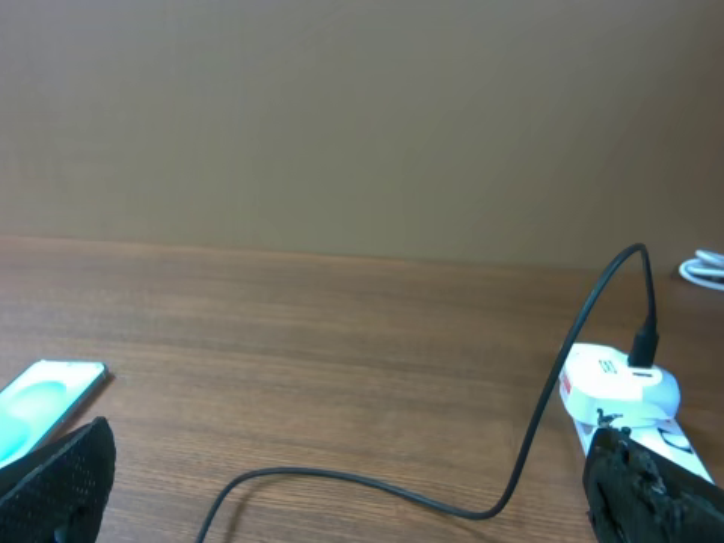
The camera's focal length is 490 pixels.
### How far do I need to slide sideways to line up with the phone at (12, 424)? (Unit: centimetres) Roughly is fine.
24 cm to the left

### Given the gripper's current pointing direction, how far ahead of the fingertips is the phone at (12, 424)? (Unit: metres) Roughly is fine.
approximately 0.20 m

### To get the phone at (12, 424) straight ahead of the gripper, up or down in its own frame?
down

